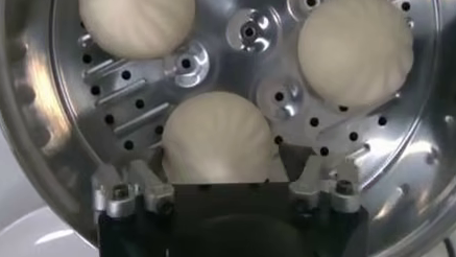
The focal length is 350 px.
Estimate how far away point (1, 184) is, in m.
0.390
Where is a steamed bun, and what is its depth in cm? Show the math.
Position in the image: (135, 0)
Edge pixels: (79, 1), (194, 1)
Size in the image = 194 - 79 = 115 px
Physical size ≈ 7.3 cm
Depth = focal length · physical size / size in the image = 350 · 7.3 / 115 = 22.2 cm
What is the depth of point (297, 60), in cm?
24.9
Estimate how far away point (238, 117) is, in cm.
23.7
